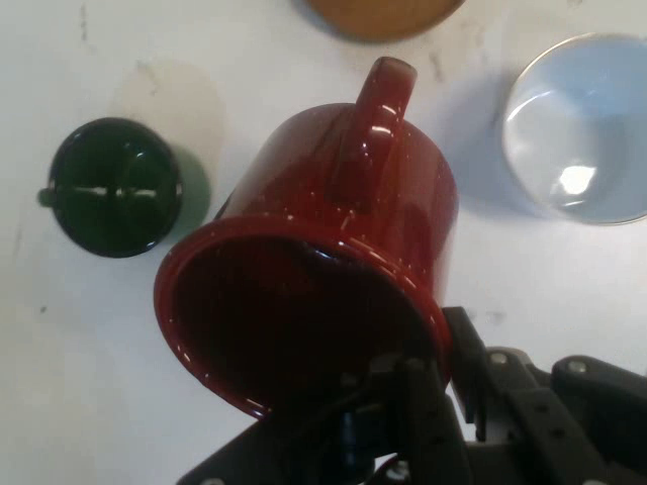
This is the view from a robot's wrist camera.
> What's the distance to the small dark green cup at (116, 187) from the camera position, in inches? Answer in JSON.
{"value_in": 17.1}
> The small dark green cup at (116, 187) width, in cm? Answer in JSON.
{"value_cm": 8.7}
